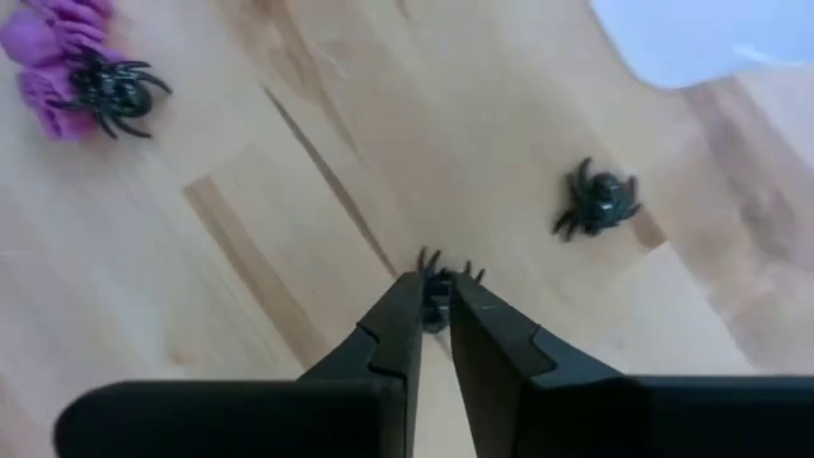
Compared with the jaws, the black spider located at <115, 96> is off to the left.
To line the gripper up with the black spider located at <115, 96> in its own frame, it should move 103 mm left and 49 mm up.
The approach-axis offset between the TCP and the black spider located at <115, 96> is 43 mm.
